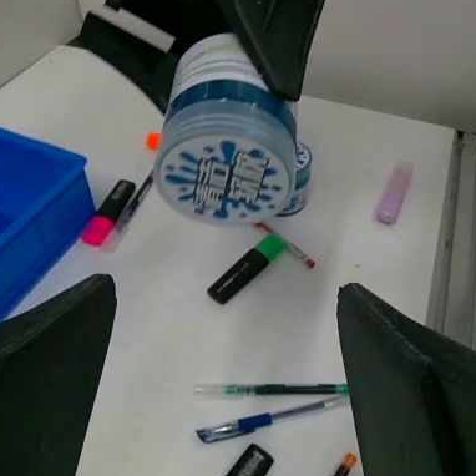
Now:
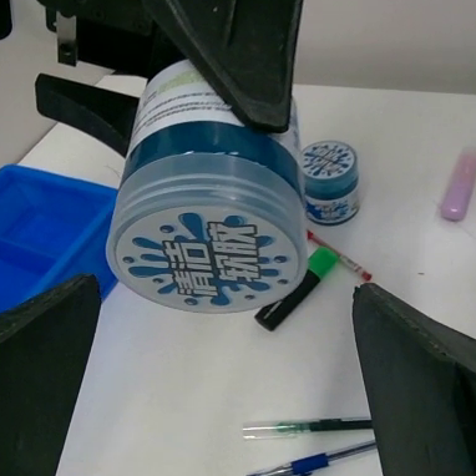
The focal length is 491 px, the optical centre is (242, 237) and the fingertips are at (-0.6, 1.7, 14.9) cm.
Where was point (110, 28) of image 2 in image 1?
out of view
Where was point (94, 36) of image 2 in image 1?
out of view
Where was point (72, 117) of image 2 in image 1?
[108, 53]
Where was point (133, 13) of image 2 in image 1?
out of view
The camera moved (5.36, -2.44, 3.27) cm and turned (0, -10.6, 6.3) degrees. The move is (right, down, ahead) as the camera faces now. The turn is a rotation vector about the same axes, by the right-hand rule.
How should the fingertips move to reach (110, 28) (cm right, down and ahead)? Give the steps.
In image 1: out of view, so can't triangulate
Depth by eye: about 23.0 cm
Right of the camera: about -6.3 cm
Down from the camera: about -9.9 cm
From the fingertips = (right, down, depth) - fingertips = (-6.3, -9.9, 23.0) - (-0.6, 1.7, 14.9) = (-5.7, -11.6, 8.1) cm
Between the fingers? no
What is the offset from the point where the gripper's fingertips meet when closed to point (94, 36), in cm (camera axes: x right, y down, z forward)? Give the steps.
In image 1: out of view, so can't triangulate
Depth by eye: about 23.4 cm
Right of the camera = (x - centre x) * depth / focal length = (94 - 242) * 23.4 / 491 = -7.1 cm
Down from the camera = (y - centre y) * depth / focal length = (36 - 237) * 23.4 / 491 = -9.6 cm
From the fingertips = (right, down, depth) - fingertips = (-7.1, -9.6, 23.4) - (-0.6, 1.7, 14.9) = (-6.5, -11.3, 8.5) cm
Between the fingers? no
